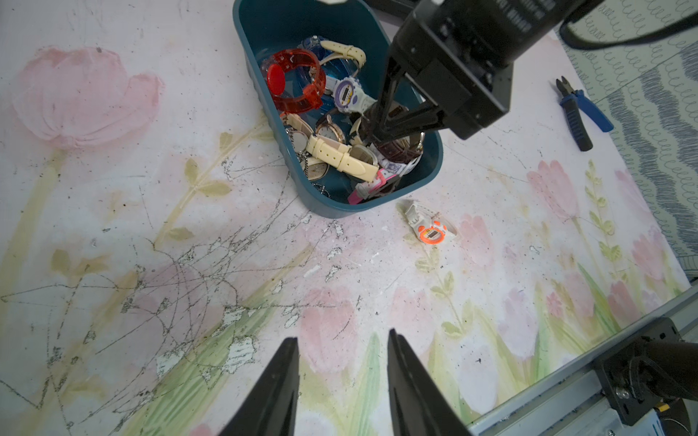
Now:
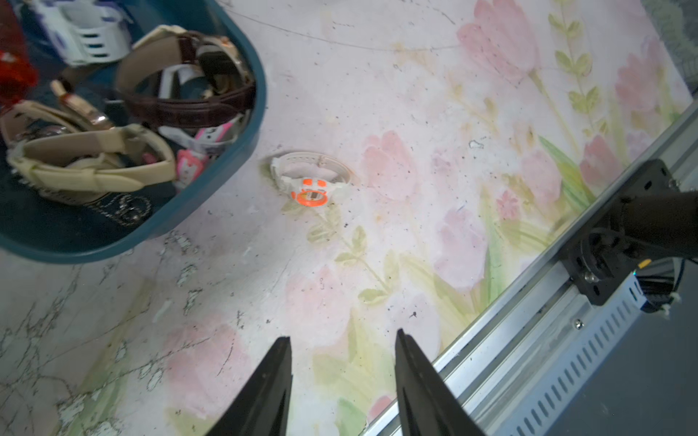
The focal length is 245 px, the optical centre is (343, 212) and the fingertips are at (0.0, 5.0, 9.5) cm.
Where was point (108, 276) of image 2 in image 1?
[289, 231]
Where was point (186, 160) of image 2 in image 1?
[377, 177]
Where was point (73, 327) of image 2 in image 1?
[256, 255]
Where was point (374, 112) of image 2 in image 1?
[471, 200]
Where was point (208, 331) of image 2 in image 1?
[336, 301]
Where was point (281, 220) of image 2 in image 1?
[401, 244]
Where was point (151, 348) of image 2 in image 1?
[297, 295]
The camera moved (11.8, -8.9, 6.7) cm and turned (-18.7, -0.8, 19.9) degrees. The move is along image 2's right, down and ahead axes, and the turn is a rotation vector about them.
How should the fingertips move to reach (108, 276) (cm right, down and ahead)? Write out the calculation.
Same point in image 1: (289, 231)
Lens distortion: small
Without the rotation = (289, 231) rotated by (18.7, 0.8, -19.9) degrees = (288, 169)
Parallax in x = 288 - 108 = 180 px
Pixels from centre = 288 - 343 = -55 px
Depth = (focal length * move right - pixels from centre * move ahead) / parallax = (245 * 11.8 - (-55) * 6.7) / 180 = (2891 - (-368.5)) / 180 = 3259.5 / 180 = 18.1 cm
Right of the camera ≈ -17.4 cm
Down from the camera ≈ 4.5 cm
From the fingertips = (right, down, depth) - fingertips = (-17.4, 4.5, 18.1) - (0.0, 5.0, 9.5) = (-17.4, -0.5, 8.6) cm
Between the fingers? no
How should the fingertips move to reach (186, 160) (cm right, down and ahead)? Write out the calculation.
Same point in image 1: (377, 177)
Lens distortion: small
Without the rotation = (377, 177) rotated by (18.7, 0.8, -19.9) degrees = (354, 78)
Parallax in x = 354 - 186 = 168 px
Pixels from centre = 354 - 343 = 11 px
Depth = (focal length * move right - pixels from centre * move ahead) / parallax = (245 * 11.8 - 11 * 6.7) / 168 = (2891 - 73.7) / 168 = 2817.3 / 168 = 16.8 cm
Right of the camera ≈ -10.8 cm
Down from the camera ≈ -3.3 cm
From the fingertips = (right, down, depth) - fingertips = (-10.8, -3.3, 16.8) - (0.0, 5.0, 9.5) = (-10.8, -8.3, 7.3) cm
Between the fingers? no
